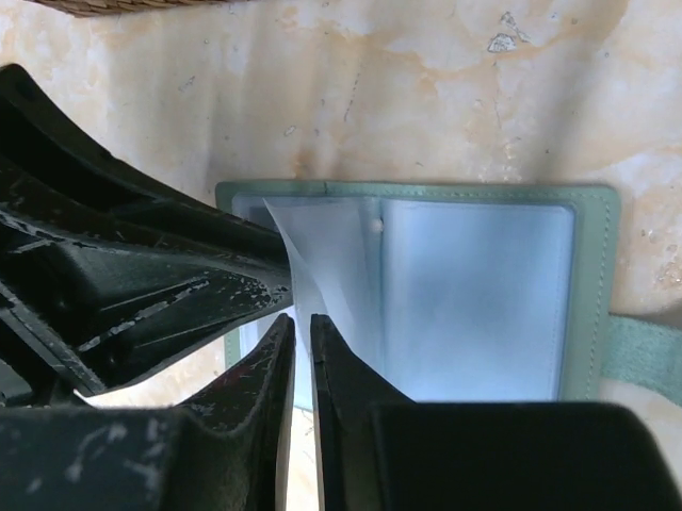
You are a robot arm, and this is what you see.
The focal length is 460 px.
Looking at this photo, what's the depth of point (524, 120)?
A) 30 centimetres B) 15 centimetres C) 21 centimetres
B)
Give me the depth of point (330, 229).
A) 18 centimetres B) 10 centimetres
A)
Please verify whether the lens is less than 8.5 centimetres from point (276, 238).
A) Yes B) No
B)
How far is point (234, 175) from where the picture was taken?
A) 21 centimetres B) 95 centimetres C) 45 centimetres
A)
